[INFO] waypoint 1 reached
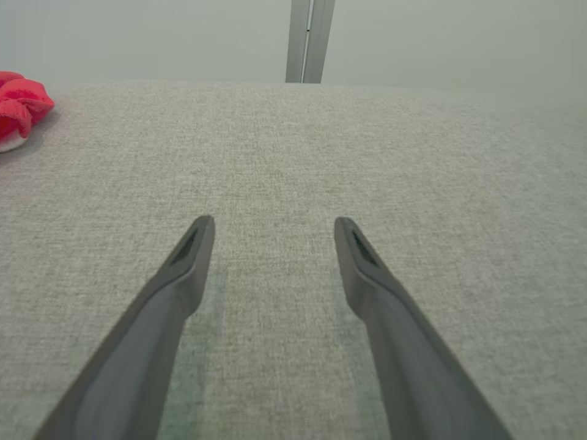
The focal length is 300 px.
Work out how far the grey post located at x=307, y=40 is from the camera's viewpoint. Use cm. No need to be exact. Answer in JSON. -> {"result_cm": 54}
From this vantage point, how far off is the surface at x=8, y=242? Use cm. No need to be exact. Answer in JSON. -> {"result_cm": 12}
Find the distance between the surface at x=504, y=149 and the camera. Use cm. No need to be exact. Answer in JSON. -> {"result_cm": 21}
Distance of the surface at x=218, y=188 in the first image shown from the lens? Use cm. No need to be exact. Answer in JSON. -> {"result_cm": 15}
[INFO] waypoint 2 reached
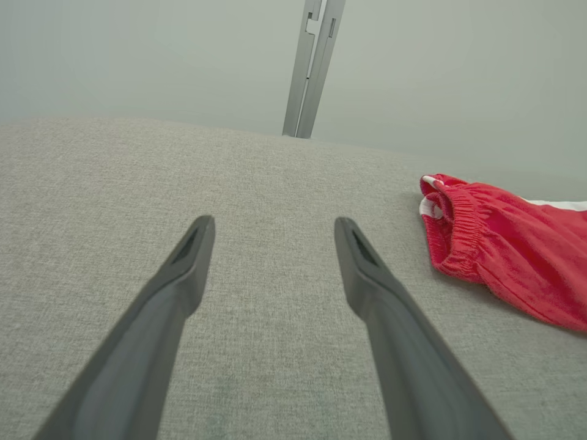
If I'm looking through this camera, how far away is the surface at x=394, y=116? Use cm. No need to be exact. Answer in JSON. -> {"result_cm": 73}
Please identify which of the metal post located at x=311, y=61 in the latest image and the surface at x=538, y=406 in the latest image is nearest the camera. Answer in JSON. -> {"result": "surface at x=538, y=406 in the latest image"}
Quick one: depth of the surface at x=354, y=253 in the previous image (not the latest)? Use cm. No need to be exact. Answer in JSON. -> {"result_cm": 9}
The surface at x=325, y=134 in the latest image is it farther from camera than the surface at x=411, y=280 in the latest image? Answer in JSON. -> {"result": true}
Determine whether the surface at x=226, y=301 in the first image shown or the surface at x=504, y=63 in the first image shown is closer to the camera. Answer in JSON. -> {"result": "surface at x=226, y=301 in the first image shown"}
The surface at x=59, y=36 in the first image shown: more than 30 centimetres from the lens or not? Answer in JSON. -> {"result": true}
